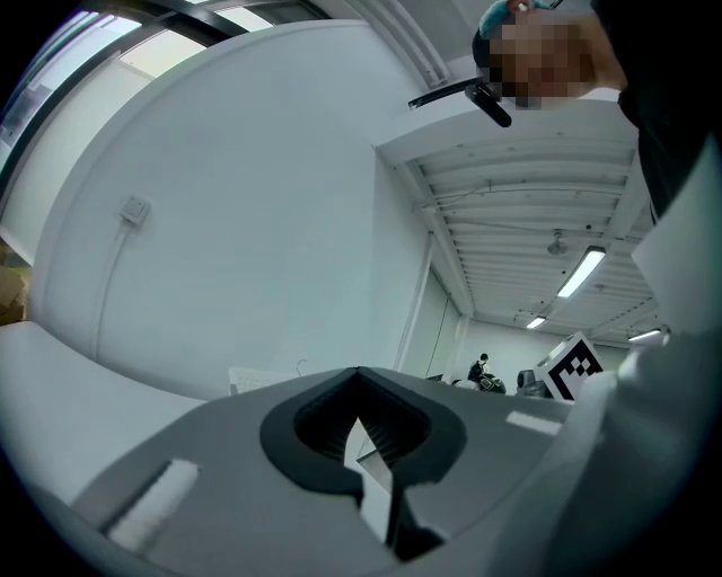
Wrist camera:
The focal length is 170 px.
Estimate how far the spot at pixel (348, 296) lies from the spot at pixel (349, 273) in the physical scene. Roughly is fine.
14 centimeters
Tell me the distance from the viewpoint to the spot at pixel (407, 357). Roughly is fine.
226 centimeters
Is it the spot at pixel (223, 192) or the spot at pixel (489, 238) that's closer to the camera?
The spot at pixel (223, 192)
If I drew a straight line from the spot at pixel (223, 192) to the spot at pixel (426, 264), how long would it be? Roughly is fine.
187 centimeters
